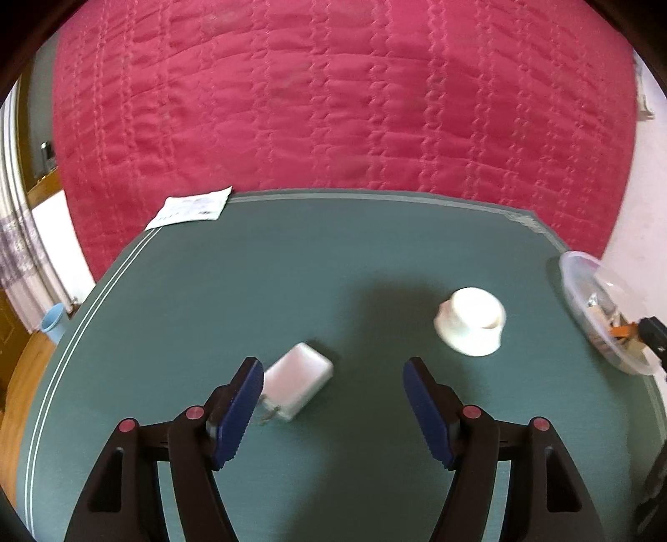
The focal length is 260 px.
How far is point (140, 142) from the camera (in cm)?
34.0
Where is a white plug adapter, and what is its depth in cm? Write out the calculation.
Position in the image: (298, 380)
Edges: (269, 366), (307, 403)
Apparent size = sqrt((307 - 269)^2 + (403 - 366)^2) = 53 px
Actual size ≈ 3.2 cm
Depth = focal length * actual size / apparent size = 260 * 3.2 / 53 = 15.7 cm
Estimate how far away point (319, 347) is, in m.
0.188
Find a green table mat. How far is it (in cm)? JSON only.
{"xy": [292, 271], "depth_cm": 25.6}
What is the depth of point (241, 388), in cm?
8.6
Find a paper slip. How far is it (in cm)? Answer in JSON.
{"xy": [192, 207], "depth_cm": 37.6}
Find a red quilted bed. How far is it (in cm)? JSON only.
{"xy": [334, 104], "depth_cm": 34.7}
